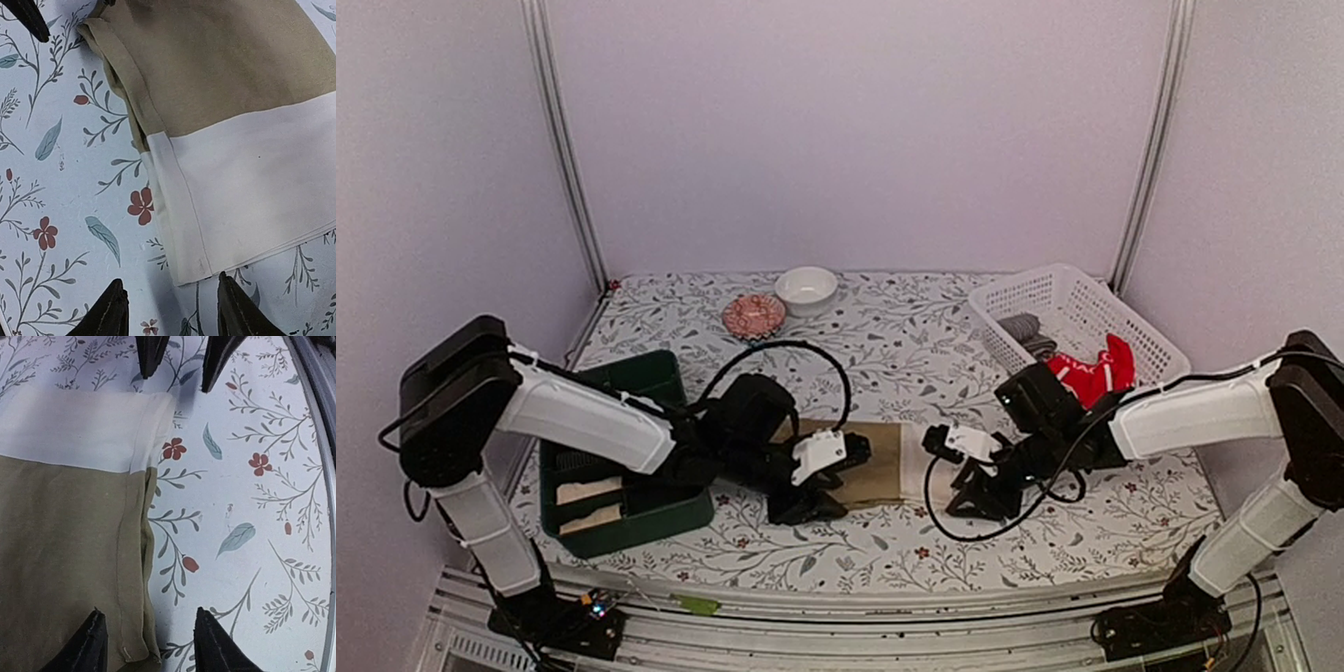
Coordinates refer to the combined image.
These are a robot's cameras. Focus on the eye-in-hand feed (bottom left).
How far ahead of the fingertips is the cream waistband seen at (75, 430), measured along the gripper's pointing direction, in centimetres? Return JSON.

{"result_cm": 11.4}

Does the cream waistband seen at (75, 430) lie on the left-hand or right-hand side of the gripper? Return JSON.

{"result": "left"}

